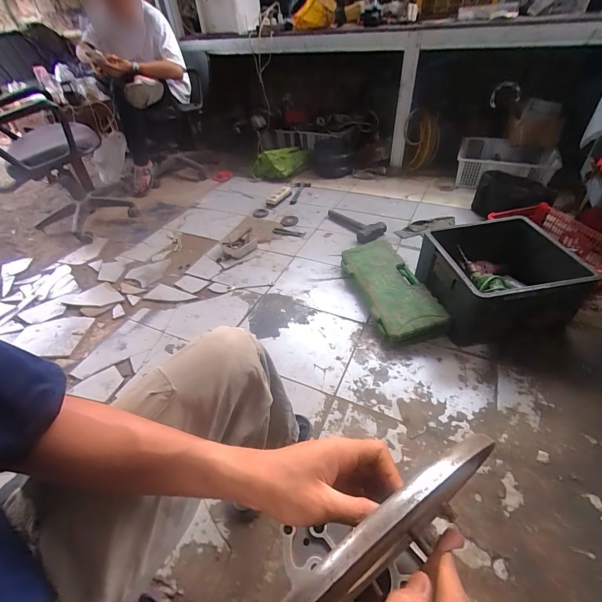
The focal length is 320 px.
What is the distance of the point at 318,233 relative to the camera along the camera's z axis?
1530mm

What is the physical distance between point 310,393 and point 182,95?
1.640 meters

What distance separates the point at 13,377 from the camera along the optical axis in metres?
0.268

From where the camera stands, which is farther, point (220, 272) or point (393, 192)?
point (393, 192)

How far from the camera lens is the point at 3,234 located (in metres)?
1.607

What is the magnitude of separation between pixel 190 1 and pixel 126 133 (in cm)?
83.1

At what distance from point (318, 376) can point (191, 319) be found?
0.513 metres

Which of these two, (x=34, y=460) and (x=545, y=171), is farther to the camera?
(x=545, y=171)

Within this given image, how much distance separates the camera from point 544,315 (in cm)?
95.3

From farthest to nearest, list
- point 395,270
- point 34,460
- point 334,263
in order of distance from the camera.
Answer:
point 334,263 → point 395,270 → point 34,460

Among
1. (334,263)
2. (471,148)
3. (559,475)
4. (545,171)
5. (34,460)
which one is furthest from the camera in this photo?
(471,148)

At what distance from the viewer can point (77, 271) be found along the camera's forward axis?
1356 millimetres

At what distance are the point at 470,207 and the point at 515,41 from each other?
64.0 centimetres

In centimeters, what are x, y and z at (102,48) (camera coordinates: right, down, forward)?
(-85.0, -108.4, 135.4)

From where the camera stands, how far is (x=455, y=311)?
957 millimetres

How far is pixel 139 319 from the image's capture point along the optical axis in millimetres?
1146

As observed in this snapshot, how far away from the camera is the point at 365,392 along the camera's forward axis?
90.1cm

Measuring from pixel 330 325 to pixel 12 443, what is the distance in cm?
89.6

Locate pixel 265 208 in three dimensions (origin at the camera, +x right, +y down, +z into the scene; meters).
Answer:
(-0.197, -0.511, 1.740)

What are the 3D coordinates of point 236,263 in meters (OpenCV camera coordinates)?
(-0.281, -0.165, 1.384)

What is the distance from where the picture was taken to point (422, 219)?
153.8 cm

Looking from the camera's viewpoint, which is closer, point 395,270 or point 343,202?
point 395,270

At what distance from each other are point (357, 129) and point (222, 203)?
3.747 feet
